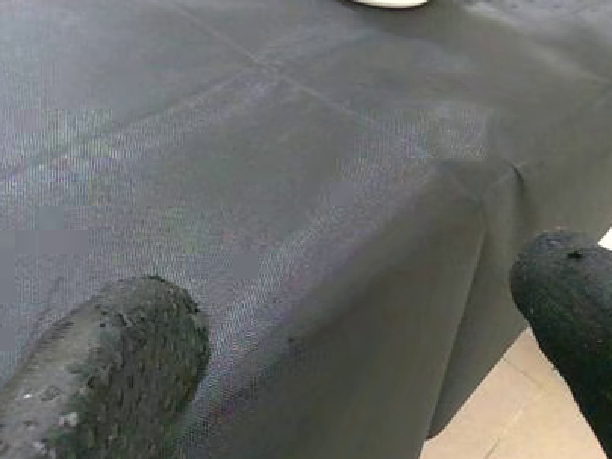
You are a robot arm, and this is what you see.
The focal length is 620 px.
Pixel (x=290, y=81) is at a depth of 0.19 meters.
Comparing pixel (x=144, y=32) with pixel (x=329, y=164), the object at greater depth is pixel (x=144, y=32).
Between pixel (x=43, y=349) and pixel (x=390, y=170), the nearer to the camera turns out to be pixel (x=43, y=349).
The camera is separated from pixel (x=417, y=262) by 0.16 meters.
